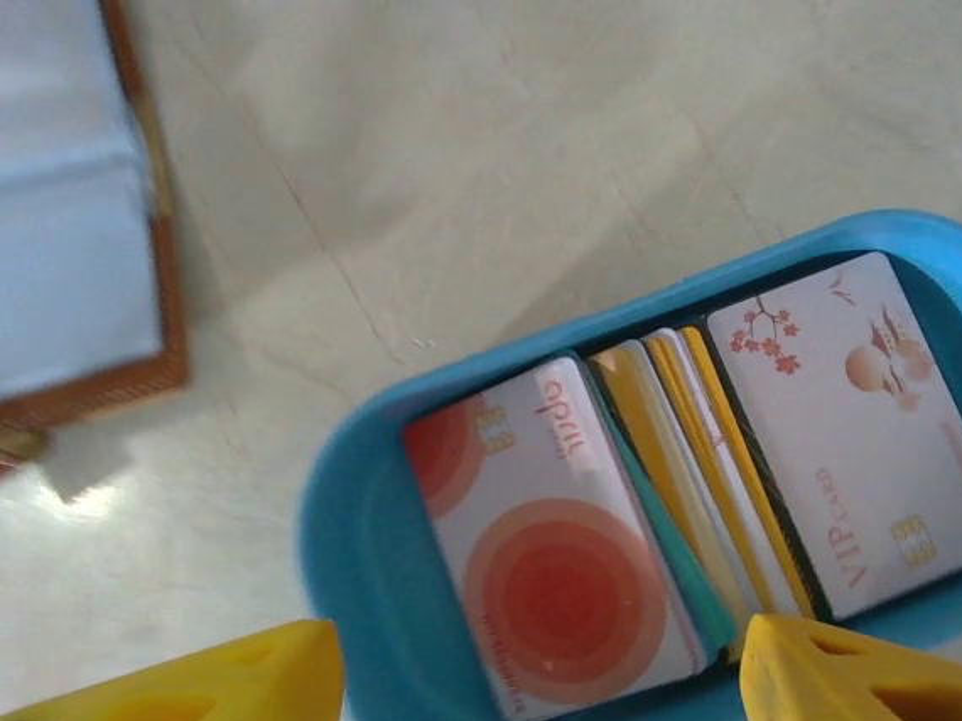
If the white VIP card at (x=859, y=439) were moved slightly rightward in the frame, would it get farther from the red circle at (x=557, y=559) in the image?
Yes
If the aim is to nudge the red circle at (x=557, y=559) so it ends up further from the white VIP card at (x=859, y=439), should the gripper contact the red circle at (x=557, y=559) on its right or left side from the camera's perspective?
Right
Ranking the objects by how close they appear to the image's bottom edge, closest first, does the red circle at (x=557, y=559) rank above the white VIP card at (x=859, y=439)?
Yes
